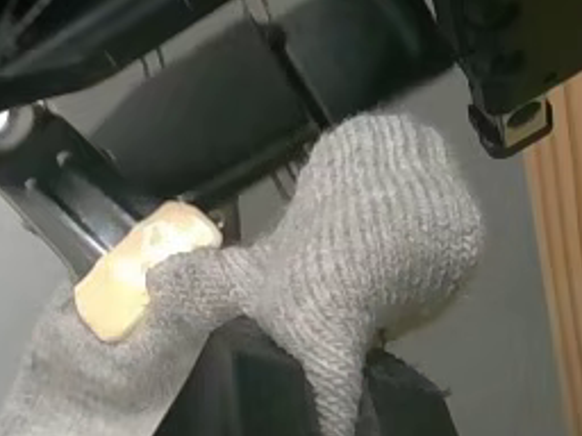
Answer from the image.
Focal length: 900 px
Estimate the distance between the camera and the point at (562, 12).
13.0 centimeters
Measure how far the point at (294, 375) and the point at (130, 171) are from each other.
7.9 centimeters
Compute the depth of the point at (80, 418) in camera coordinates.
10.8 centimeters
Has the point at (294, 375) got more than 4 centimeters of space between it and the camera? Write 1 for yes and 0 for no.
1
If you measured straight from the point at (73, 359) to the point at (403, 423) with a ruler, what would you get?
5.3 centimeters
